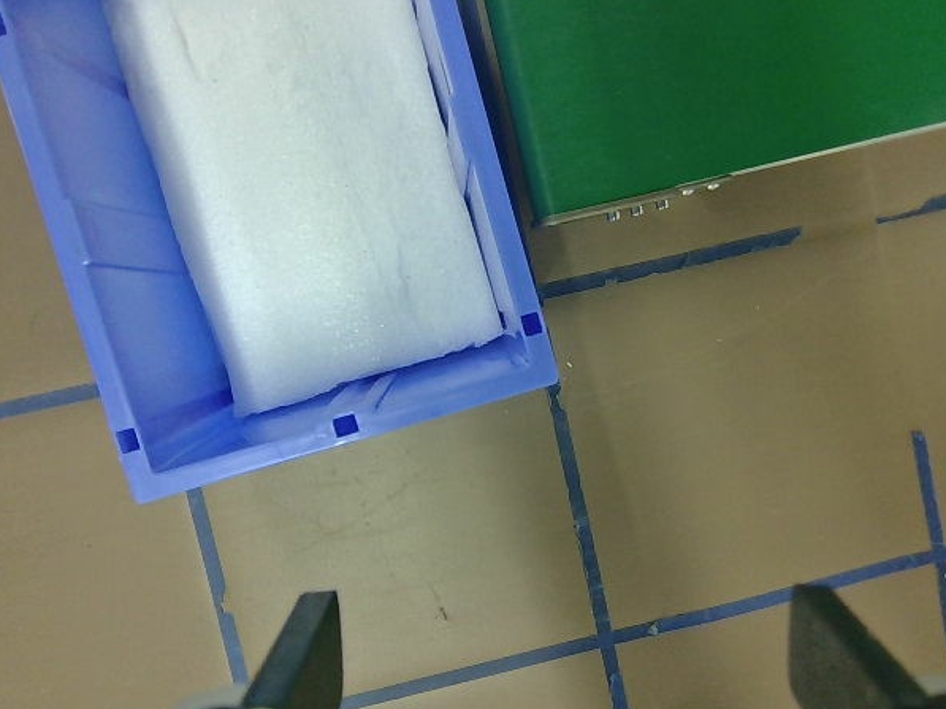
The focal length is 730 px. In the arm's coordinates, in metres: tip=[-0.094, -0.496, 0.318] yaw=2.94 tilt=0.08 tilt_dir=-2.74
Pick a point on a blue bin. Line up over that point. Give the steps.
Blue bin: pixel (154, 356)
Where the gripper would land: (488, 402)
Gap right in the picture ~ -0.169 m
Gap up in the picture ~ 0.040 m
Picture right, in the arm's axes = (cos(yaw), sin(yaw)) = (cos(2.94), sin(2.94)) = (-0.980, 0.200)
Picture up, in the arm's axes = (-sin(yaw), cos(yaw)) = (-0.200, -0.980)
Move = gap right * picture right + gap up * picture up = -0.169 * (-0.980, 0.200) + 0.040 * (-0.200, -0.980) = (0.158, -0.073) m
Goal = tip + move = (-0.094, -0.496) + (0.158, -0.073) = (0.064, -0.569) m
Length of the move = sqrt(0.158**2 + (-0.073)**2) = 0.174 m
Lined up before moving (within 0.02 m)? 0.174 >= 0.02, so no
